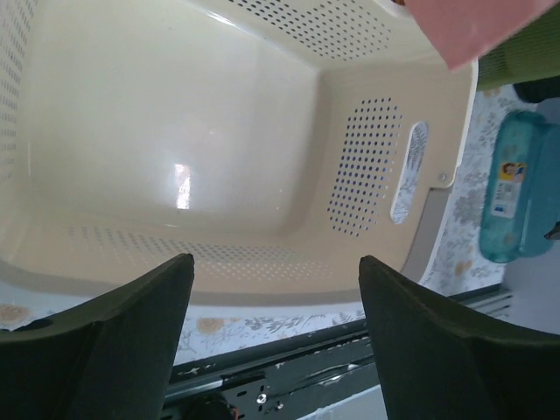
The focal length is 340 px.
Along the camera's viewing axis, the basket at 175,114 is 369 mm out.
Along the camera's viewing axis, the surface at 111,136 is 338 mm out.
Along the camera's viewing axis, the surface at 357,16 is 318 mm out.
Along the camera's viewing axis, the surface at 301,244 is 448 mm out.
Along the camera's viewing axis, the surface at 374,288 is 122 mm out.
Along the camera's viewing axis, the surface at 258,44 is 400 mm out.
The surface at 44,66 appears at a camera distance of 294 mm.
The camera depth at the surface at 488,228 is 827 mm.
